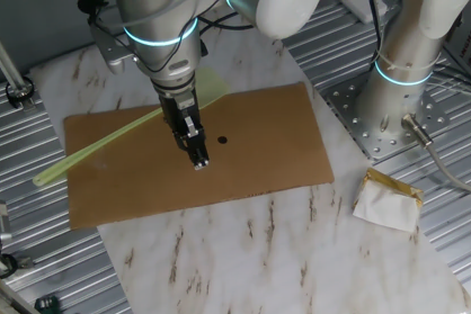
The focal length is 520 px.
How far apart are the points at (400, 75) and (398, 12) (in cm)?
13.7
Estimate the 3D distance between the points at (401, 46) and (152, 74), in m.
0.512
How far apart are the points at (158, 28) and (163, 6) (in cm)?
3.5
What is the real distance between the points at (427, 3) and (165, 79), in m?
0.472
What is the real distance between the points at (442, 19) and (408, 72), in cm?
14.1
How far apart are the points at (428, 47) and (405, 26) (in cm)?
6.9
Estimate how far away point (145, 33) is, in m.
0.669
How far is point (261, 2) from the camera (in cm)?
61.8
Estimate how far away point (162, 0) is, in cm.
62.7
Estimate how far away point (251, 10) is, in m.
0.635
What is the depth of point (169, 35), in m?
0.677
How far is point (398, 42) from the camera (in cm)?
100.5
